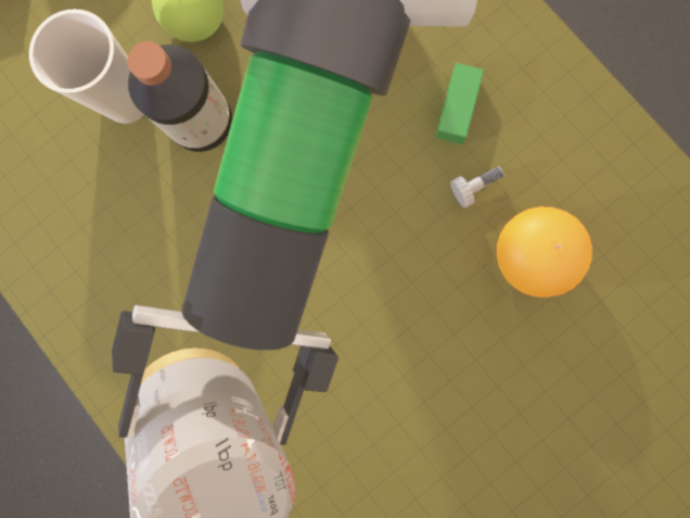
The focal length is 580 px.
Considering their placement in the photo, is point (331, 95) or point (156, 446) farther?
point (156, 446)

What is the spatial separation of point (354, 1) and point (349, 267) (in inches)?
13.86

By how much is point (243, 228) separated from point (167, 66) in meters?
0.259

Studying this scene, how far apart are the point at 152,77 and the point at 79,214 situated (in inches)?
8.04

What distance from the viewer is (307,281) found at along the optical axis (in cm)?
27.5

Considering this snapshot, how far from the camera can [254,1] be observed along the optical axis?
245 mm

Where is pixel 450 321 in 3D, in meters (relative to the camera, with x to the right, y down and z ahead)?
(0.101, 0.060, 0.553)

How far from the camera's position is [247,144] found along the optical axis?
9.85 inches

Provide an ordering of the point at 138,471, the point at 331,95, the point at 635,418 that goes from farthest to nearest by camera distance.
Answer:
1. the point at 635,418
2. the point at 138,471
3. the point at 331,95

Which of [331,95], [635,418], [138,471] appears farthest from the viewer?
[635,418]

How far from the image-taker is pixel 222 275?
26.0cm

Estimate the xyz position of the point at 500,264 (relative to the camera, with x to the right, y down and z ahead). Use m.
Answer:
(0.139, 0.005, 0.517)

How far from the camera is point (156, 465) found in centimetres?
25.5

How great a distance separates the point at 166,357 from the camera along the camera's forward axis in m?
0.334

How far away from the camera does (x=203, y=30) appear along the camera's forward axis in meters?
0.557

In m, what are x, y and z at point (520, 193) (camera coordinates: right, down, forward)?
(0.170, -0.063, 0.562)

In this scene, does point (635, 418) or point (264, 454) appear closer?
point (264, 454)

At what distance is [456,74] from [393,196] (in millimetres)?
129

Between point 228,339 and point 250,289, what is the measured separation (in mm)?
26

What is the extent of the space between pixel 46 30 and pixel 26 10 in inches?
6.17

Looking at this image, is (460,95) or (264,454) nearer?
(264,454)

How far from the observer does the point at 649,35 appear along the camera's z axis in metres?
1.505

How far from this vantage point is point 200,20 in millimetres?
546
